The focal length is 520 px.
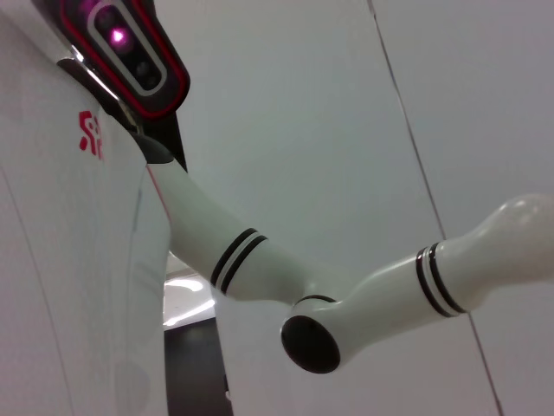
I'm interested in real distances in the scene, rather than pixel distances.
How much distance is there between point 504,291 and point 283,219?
1.203ft

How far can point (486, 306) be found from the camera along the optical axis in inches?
31.81

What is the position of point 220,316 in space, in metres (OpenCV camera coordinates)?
(-0.104, 0.178, 0.870)

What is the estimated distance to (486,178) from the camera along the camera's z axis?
0.858 metres

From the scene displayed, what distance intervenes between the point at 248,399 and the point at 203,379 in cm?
166.0

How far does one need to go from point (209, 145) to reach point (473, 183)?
46.6 cm

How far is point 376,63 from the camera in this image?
0.940m

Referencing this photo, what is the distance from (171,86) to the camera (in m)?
0.343

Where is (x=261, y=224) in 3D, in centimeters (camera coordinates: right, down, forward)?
(-3.7, 2.7, 90.9)

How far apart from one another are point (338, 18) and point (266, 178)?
32.7 centimetres

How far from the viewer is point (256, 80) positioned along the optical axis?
3.217 ft

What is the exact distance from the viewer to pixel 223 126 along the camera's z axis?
3.194ft

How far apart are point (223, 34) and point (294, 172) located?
1.037 feet

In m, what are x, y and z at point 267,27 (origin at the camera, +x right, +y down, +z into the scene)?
(-0.030, -0.345, 0.999)

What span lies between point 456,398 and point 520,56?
567 millimetres

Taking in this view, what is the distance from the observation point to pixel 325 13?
979mm

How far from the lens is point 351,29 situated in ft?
3.159

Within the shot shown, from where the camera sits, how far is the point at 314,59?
965mm
